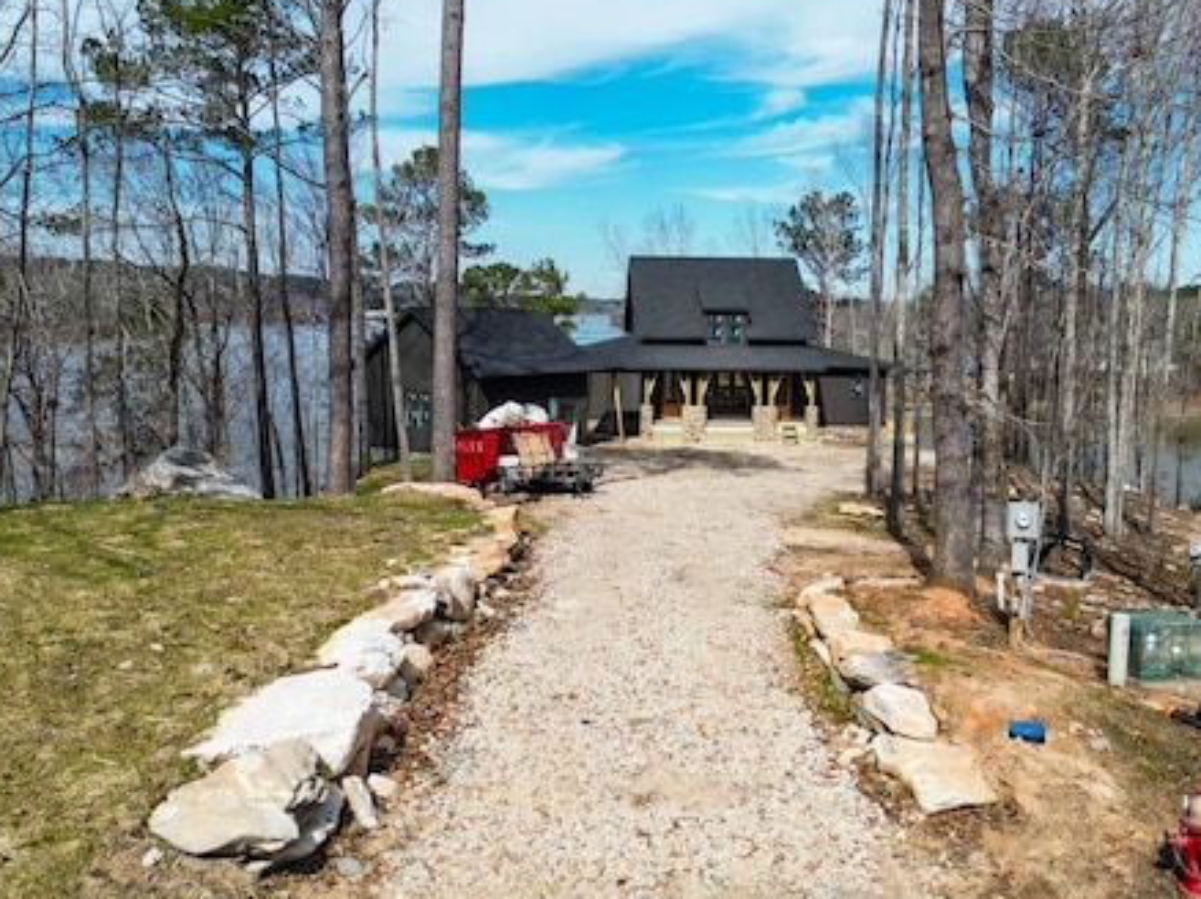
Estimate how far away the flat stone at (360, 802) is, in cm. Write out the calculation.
Endpoints: (351, 775), (369, 830)
True size: about 33.8 cm
Size in the image = sqrt((369 - 351)^2 + (830 - 775)^2) = 58 px
Focal length: about 880 px
Distance = focal length * true size / size in the image = 880 * 33.8 / 58 = 512.8 cm
